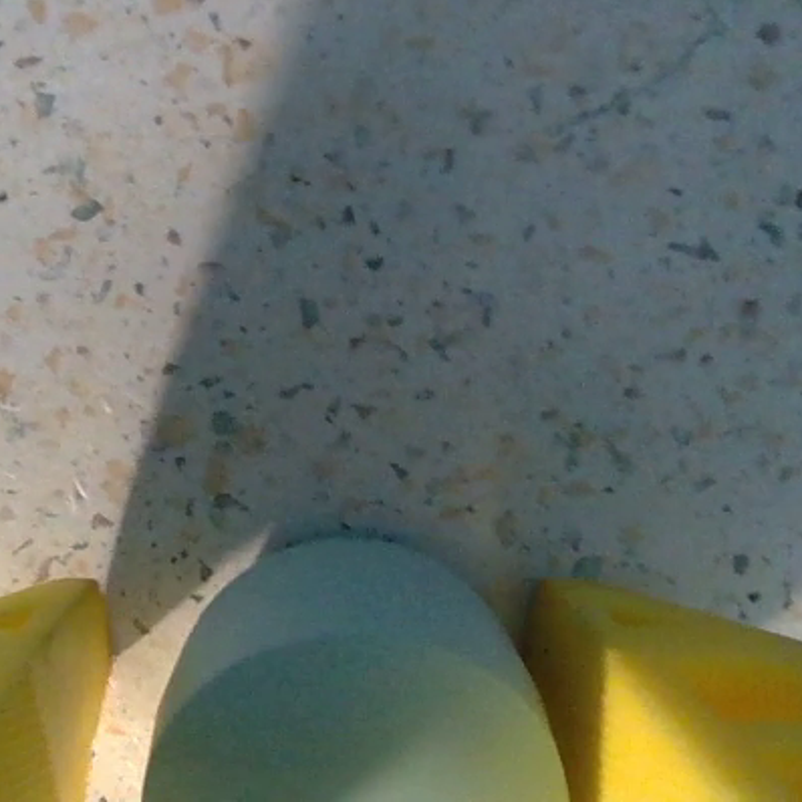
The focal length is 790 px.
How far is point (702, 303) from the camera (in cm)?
8.5
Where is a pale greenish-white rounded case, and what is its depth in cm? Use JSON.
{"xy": [353, 682], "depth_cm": 6.9}
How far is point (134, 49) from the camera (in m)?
0.08
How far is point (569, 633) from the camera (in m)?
0.08
